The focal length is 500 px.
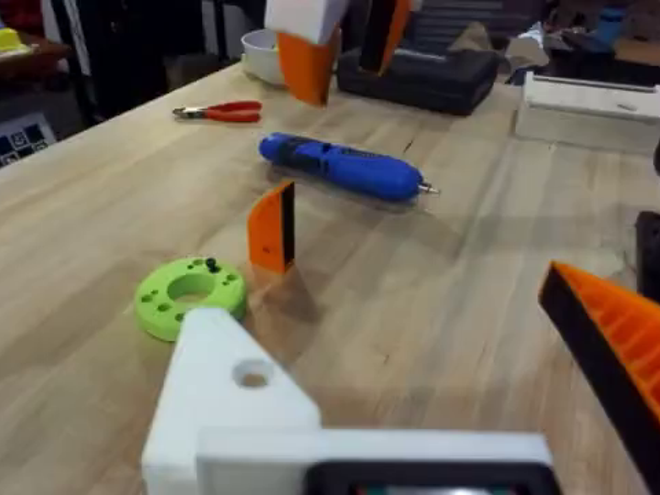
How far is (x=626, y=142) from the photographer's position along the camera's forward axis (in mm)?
688

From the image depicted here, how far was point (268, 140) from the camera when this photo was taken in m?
0.61

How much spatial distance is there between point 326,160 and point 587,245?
0.936 feet

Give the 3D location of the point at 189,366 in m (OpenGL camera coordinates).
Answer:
(-0.038, -0.032, -0.134)

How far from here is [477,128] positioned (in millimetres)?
743

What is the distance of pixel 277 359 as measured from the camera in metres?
0.37

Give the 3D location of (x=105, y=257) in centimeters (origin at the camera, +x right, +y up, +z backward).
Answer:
(-21.2, -1.0, -46.4)

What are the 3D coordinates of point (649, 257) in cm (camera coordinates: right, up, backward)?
(28.5, -0.9, -45.6)

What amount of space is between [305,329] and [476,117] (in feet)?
1.72

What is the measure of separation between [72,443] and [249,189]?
1.110 feet

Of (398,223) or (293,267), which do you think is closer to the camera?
(293,267)

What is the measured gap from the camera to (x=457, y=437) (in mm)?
104

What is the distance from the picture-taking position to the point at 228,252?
0.48 metres

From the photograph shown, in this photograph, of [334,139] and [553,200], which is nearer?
[553,200]

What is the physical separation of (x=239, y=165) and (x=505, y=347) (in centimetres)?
38.5

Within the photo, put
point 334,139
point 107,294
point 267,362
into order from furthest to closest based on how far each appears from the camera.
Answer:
1. point 334,139
2. point 107,294
3. point 267,362

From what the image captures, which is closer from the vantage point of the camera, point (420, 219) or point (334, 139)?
point (420, 219)

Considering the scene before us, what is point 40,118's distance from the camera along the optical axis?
1590mm

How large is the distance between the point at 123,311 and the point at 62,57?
134.4 cm

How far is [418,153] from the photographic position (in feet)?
2.19

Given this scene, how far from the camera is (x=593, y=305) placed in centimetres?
17.8

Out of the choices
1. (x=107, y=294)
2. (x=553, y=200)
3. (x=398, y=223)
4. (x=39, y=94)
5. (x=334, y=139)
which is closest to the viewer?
(x=107, y=294)

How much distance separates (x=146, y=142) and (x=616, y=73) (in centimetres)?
143.3
